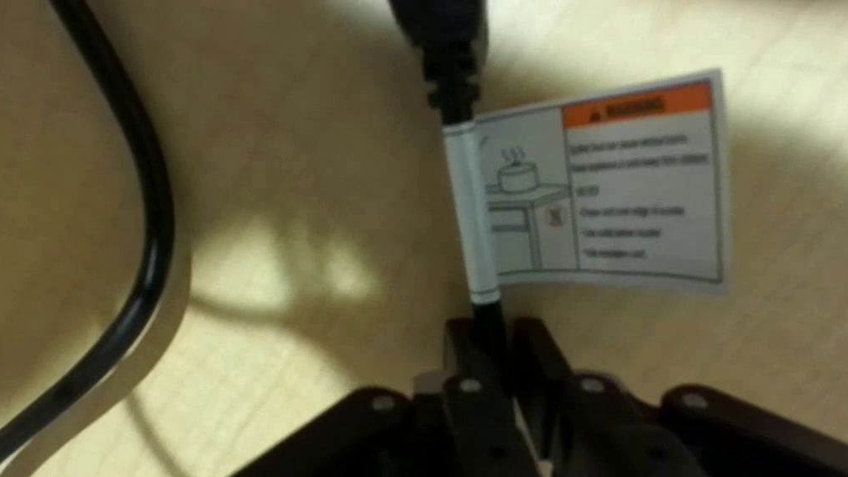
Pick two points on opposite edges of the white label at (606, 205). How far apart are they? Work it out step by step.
True span: about 4.5 cm
Edge pixels: (599, 95), (612, 283)
Span in the image = sqrt((612 - 599)^2 + (283 - 95)^2) = 188 px
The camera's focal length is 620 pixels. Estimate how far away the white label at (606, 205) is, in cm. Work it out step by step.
Distance from the camera = focal length * true span / span in the image = 620 * 4.5 / 188 = 14.8 cm
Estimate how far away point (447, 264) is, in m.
0.171
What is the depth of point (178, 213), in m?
0.175
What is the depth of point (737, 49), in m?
0.148
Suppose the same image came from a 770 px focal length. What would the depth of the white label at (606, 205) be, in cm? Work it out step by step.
Distance from the camera = focal length * true span / span in the image = 770 * 4.5 / 188 = 18.4 cm
